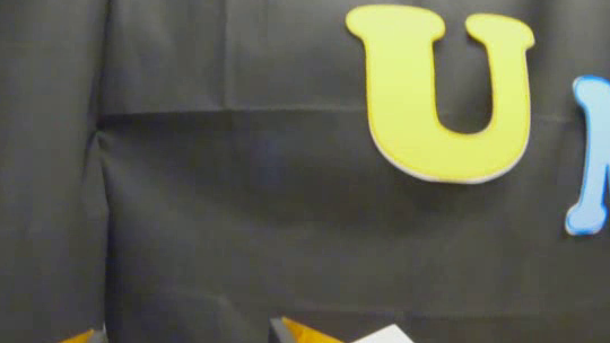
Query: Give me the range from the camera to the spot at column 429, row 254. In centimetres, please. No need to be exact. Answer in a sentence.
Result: From the lens, the spot at column 429, row 254 is about 61 cm away.
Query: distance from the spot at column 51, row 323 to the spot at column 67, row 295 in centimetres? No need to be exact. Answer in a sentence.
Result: Taking depth into account, the spot at column 51, row 323 and the spot at column 67, row 295 are 8 cm apart.
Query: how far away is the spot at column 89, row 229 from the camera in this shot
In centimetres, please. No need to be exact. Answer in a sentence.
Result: The spot at column 89, row 229 sits 65 cm from the camera.
